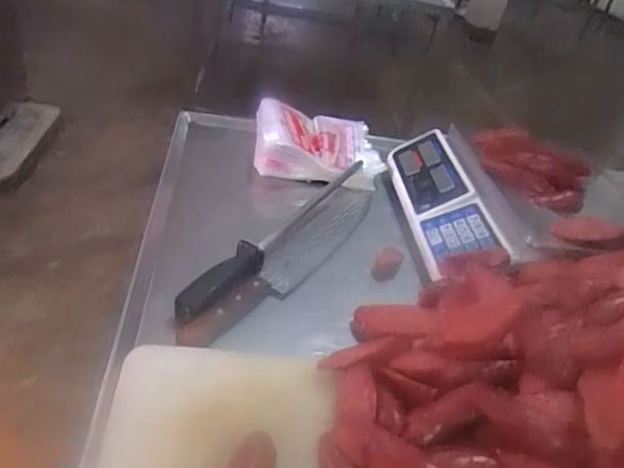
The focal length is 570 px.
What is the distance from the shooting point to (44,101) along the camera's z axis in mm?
2428

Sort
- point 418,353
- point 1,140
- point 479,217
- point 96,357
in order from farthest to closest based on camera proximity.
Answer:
point 1,140 > point 96,357 > point 479,217 > point 418,353

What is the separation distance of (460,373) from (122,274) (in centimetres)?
150.5

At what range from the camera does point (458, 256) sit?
0.673m

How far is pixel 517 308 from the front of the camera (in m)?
0.526

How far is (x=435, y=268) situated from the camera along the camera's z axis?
68.6cm

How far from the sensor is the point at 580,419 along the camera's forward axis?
430 mm

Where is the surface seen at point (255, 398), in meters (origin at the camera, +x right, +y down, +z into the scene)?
(-0.048, 0.139, 0.479)

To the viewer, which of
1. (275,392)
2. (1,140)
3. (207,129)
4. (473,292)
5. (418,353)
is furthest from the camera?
(1,140)

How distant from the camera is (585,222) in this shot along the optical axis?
2.262ft

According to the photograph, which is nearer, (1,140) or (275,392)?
(275,392)

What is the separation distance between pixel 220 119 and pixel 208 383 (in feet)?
1.902

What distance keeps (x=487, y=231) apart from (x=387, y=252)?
13.0 centimetres

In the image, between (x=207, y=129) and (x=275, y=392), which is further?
(x=207, y=129)

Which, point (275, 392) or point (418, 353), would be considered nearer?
point (275, 392)

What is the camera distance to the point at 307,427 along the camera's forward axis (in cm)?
46.1

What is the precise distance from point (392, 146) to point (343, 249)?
14.00 inches

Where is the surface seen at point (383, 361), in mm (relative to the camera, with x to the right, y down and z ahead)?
(66, 117, 520)

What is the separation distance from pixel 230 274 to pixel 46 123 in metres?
2.055

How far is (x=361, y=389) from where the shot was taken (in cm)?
49.6

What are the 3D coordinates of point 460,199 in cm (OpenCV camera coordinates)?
(20.6, -4.8, 78.3)

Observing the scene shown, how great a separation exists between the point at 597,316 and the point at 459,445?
16.7cm

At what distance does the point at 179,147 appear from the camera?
812 mm
